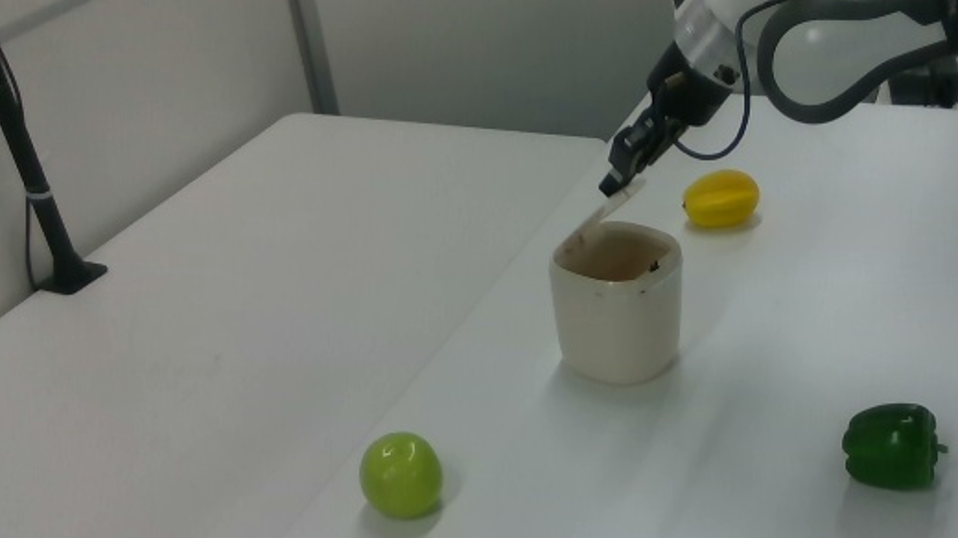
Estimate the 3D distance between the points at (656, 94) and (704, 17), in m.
0.090
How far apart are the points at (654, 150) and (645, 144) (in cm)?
1.4
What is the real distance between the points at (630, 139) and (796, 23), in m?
0.228
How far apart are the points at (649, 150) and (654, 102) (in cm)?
5.8
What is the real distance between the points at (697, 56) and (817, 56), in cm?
16.2
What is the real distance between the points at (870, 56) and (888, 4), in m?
0.040
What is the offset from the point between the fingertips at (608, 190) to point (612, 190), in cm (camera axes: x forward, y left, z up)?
-1.9, -0.3, -0.3
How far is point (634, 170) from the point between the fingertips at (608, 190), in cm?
5.1
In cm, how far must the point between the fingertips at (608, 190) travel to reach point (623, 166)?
6.0
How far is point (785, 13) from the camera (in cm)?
91.0
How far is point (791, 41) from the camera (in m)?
0.900
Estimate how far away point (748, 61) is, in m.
1.025
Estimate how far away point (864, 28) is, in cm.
88.1
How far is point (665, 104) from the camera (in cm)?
106.9
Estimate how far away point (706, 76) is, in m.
1.048
